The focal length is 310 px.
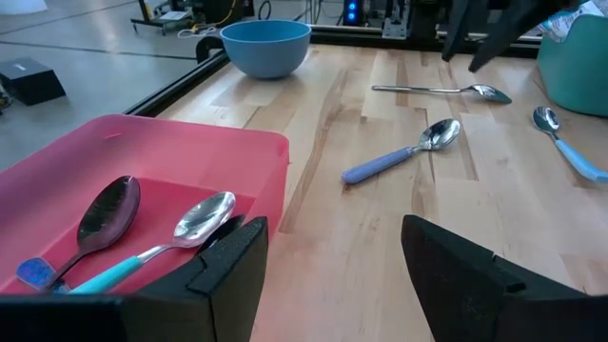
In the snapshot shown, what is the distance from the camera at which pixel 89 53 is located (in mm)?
3140

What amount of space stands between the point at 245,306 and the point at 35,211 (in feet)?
0.852

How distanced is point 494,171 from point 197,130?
296mm

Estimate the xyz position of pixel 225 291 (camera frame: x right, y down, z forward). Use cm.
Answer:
(-1.7, 2.6, 6.7)

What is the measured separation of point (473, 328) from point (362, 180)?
0.798 ft

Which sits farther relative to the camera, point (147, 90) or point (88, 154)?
point (147, 90)

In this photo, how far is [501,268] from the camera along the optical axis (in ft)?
0.220

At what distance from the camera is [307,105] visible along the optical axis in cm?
44.8

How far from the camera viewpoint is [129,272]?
206 mm

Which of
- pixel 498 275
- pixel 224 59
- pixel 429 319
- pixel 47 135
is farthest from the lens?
pixel 47 135

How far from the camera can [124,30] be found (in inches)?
145.98

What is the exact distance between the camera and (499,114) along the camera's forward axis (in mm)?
419

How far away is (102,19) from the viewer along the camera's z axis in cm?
404.4

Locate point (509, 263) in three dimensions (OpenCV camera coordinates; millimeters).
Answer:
(47, 21, 69)

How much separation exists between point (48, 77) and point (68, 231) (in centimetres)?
280.7

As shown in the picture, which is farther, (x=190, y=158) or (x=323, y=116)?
(x=323, y=116)

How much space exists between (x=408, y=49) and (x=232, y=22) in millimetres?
3415

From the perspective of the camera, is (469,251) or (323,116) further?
(323,116)

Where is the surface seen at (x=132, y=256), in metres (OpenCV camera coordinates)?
(-0.133, 0.066, 0.237)

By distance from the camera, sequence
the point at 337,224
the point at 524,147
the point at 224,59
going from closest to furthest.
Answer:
1. the point at 337,224
2. the point at 524,147
3. the point at 224,59

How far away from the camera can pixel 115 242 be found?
0.249 meters

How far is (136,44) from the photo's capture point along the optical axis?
10.961 ft

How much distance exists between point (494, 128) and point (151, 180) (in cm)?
41.1
